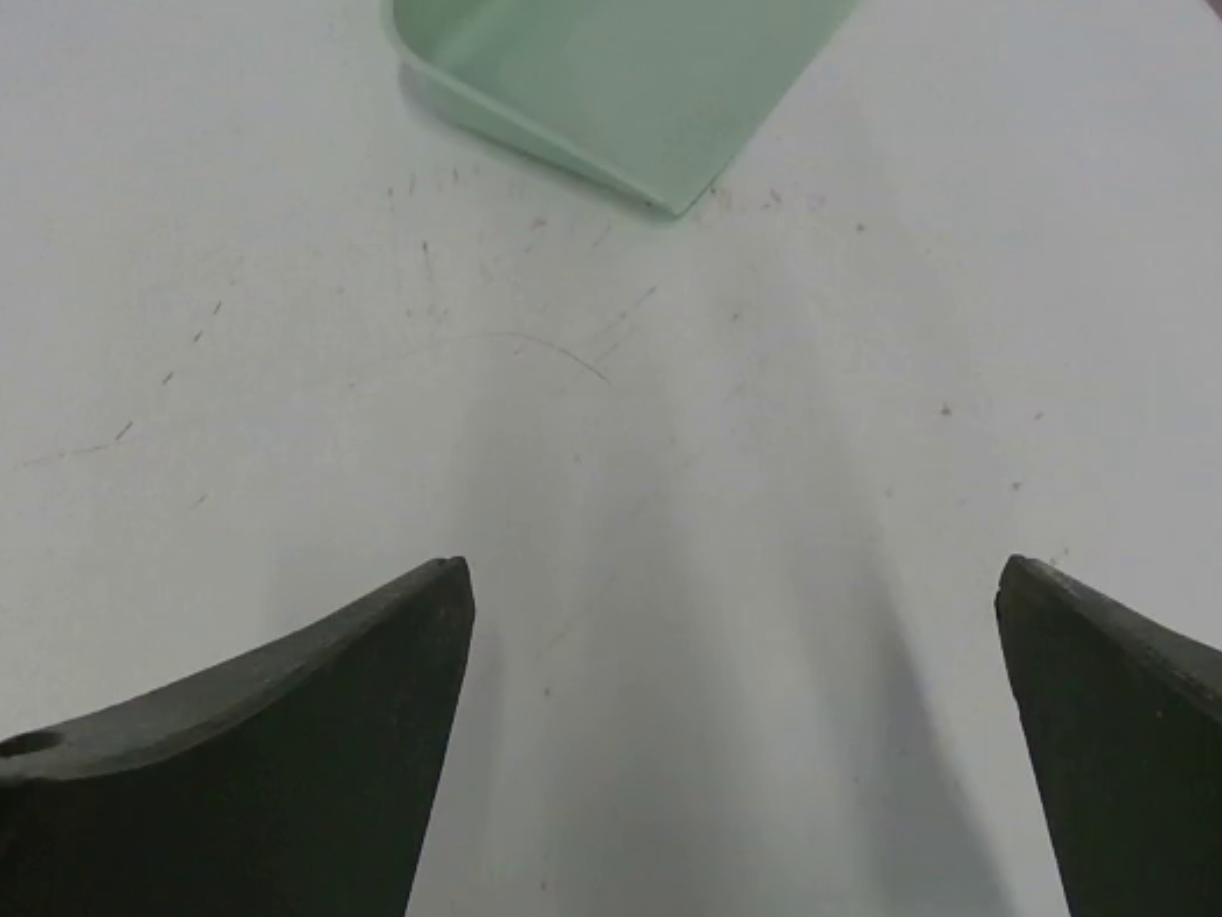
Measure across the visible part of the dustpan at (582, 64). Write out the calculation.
Actual size ≈ 13.7 cm
Edges: (406, 64), (806, 64)
Size in the image = 806 − 406 = 400 px
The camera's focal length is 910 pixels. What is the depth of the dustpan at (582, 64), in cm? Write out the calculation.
Distance from the camera = focal length × actual size / size in the image = 910 × 13.7 / 400 = 31.2 cm
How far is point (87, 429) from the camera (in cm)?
25.6
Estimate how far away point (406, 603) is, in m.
0.12
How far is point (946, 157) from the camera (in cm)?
28.7
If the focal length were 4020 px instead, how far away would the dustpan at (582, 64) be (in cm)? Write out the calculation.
Distance from the camera = focal length × actual size / size in the image = 4020 × 13.7 / 400 = 137.7 cm
